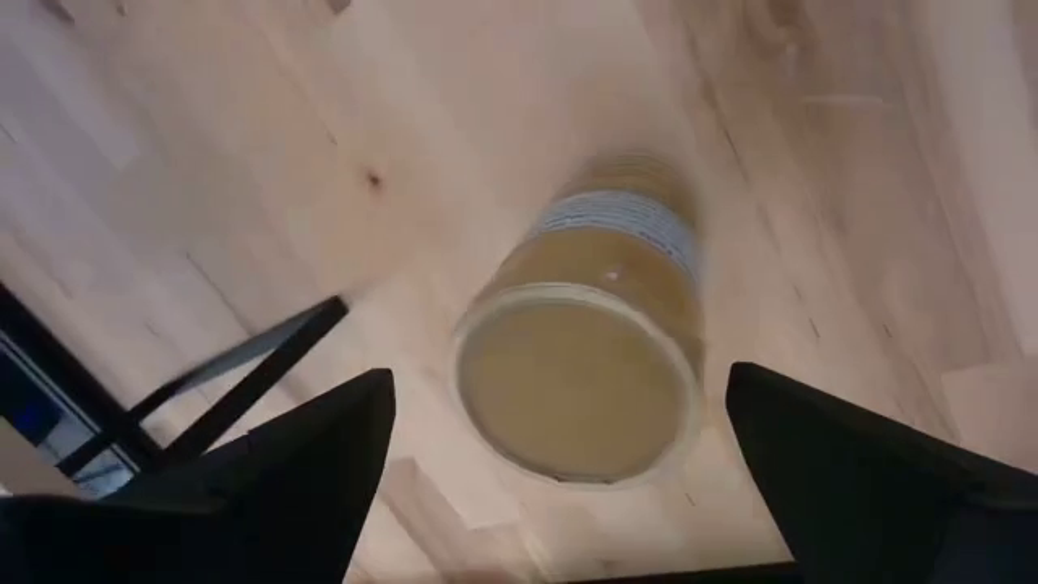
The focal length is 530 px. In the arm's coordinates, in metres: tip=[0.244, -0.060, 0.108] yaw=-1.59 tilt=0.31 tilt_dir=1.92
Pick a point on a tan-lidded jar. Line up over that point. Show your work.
Tan-lidded jar: pixel (578, 346)
Spot straight below the gripper: (576, 376)
Offset right in the image ≈ 0.000 m
Offset up in the image ≈ 0.008 m
Image right, in the arm's axes = (cos(yaw), sin(yaw)) = (cos(-1.59), sin(-1.59)) = (-0.019, -1.000)
Image up, in the arm's axes = (-sin(yaw), cos(yaw)) = (1.000, -0.019)
Move = offset right * image right + offset up * image up = 0.000 * (-0.019, -1.000) + 0.008 * (1.000, -0.019) = (0.008, 0.000) m
Target = tip + move = (0.244, -0.060) + (0.008, 0.000) = (0.252, -0.060) m
Distance to move = sqrt(0.008^2 + 0.000^2) = 0.008 m
Already lined up (within 0.02 m)? 0.008 < 0.02, so yes
